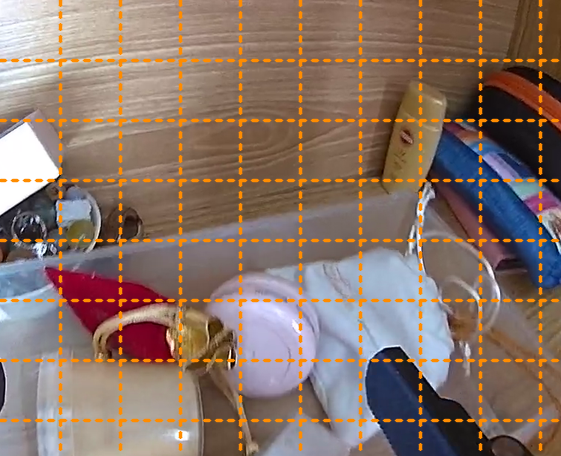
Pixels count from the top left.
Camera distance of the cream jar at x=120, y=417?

16.2 cm

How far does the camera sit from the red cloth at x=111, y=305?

18.3 cm

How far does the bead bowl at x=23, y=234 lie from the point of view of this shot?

22.1 cm

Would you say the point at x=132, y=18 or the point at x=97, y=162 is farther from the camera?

the point at x=97, y=162

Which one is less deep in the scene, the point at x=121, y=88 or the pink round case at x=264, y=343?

the pink round case at x=264, y=343

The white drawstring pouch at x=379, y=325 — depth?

23.6 cm

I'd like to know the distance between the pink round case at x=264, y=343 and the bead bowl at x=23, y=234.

14.1 cm

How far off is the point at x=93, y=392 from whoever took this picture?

16.3 cm

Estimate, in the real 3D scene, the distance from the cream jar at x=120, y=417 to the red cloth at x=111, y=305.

4.8 cm

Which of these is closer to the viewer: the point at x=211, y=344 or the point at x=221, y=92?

the point at x=211, y=344

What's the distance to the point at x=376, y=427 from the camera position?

22.2 cm

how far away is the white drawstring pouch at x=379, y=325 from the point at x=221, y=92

18.9 cm

